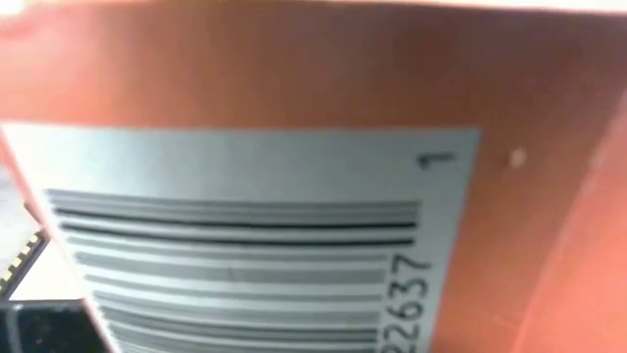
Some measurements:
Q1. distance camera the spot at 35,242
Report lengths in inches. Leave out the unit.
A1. 17.5

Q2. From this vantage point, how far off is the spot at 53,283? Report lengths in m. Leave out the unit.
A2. 0.409

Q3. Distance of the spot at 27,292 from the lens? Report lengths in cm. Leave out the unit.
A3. 39.9

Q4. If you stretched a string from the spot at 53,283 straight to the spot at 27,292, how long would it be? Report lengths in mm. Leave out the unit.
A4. 27

